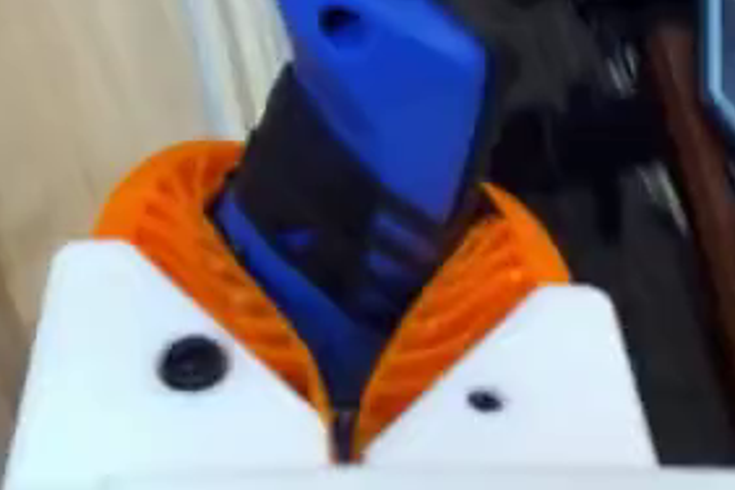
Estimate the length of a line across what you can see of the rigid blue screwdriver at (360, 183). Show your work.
Real size ≈ 3.9 cm
Edges: (245, 154), (459, 208)
Size in pixels = √((459 - 245)² + (208 - 154)²) = 221 px
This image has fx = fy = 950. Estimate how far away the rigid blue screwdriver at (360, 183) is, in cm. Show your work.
Depth = focal length × real size / size in pixels = 950 × 3.9 / 221 = 16.8 cm
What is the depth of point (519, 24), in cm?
280.7
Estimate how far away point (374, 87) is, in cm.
15.7
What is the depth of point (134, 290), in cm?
14.0
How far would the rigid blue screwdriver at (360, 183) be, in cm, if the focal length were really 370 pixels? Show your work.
Depth = focal length × real size / size in pixels = 370 × 3.9 / 221 = 6.5 cm
